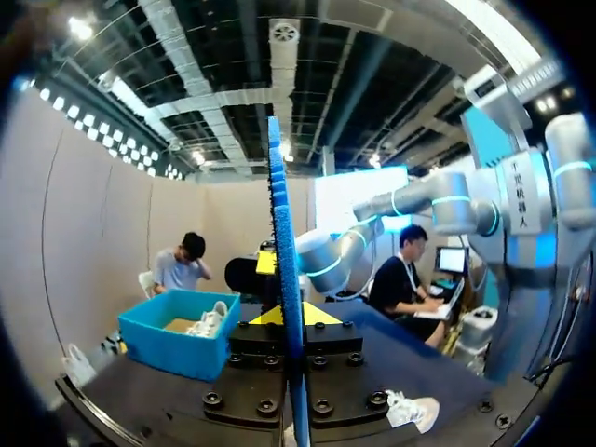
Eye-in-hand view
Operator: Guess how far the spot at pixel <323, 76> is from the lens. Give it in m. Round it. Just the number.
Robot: 3.4
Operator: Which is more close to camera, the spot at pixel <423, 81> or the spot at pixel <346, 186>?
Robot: spot at pixel <346, 186>
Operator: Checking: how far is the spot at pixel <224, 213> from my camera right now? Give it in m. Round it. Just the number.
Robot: 2.6
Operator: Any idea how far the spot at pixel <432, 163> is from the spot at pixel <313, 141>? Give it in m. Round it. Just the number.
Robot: 4.3
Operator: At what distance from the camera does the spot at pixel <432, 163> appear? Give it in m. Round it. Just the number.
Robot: 5.4
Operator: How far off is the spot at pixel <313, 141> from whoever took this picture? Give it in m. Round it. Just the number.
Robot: 6.0
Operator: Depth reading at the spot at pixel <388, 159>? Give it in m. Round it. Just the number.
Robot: 6.1
